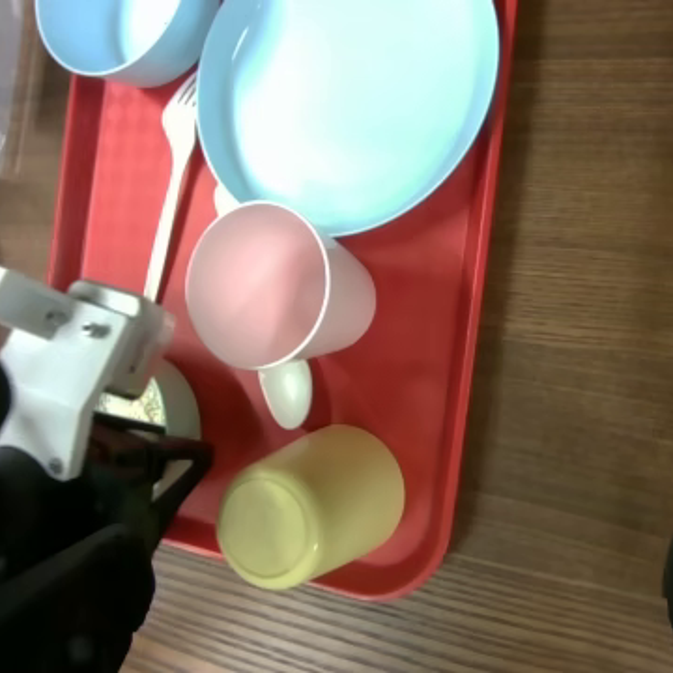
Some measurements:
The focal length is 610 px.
how far ahead along the gripper direction is the pink cup at (x=277, y=286)
Round it. -> 24 centimetres ahead.
Need the left-right offset of the pink cup at (x=277, y=286) wrt the fingertips. Round it. -> Something like 7 centimetres to the left.
whats the distance gripper tips -> the yellow cup at (x=315, y=501)
Round it. -> 18 centimetres in a straight line.
